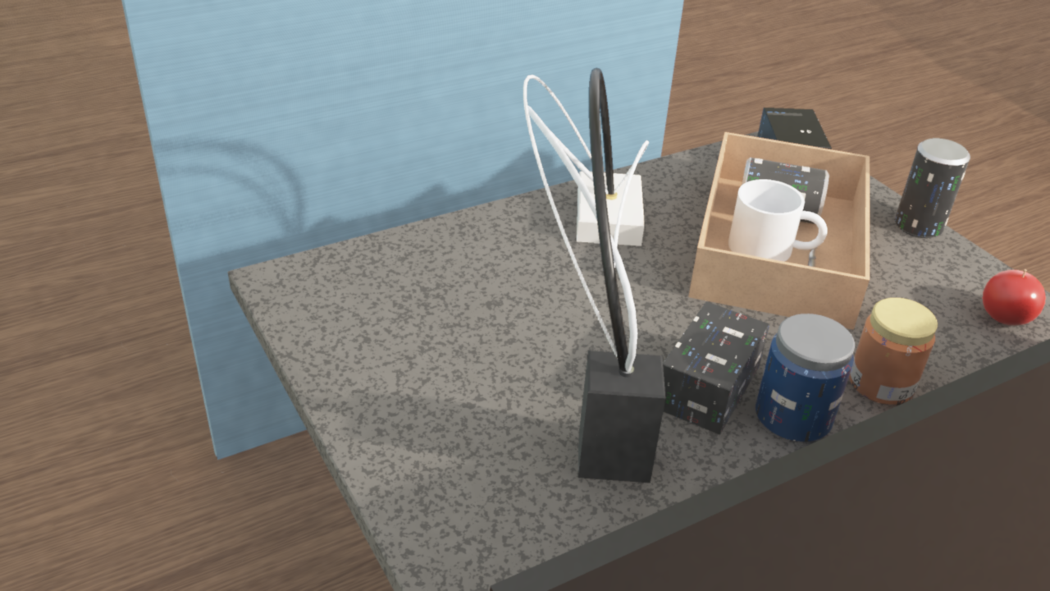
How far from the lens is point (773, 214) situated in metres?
1.261

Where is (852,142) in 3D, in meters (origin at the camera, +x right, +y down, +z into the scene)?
(0.948, -0.443, 2.926)

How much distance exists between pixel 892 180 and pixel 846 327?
5.600ft

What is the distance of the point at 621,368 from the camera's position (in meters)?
0.950

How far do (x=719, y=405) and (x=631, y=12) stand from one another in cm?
93.3

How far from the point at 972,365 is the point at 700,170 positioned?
49.3 centimetres

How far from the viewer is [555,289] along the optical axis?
1252mm

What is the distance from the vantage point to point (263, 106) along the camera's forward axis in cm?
150.6

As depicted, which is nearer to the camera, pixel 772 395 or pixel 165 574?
pixel 772 395

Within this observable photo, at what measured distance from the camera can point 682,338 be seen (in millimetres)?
1087

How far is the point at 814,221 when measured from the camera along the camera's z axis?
50.42 inches

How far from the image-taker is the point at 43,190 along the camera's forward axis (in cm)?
253.4

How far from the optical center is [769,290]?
1.215 meters

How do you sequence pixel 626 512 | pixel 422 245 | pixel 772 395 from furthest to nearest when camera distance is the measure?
pixel 422 245
pixel 772 395
pixel 626 512

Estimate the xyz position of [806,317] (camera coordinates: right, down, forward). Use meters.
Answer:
(0.291, 0.022, 1.045)

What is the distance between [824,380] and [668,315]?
0.258m
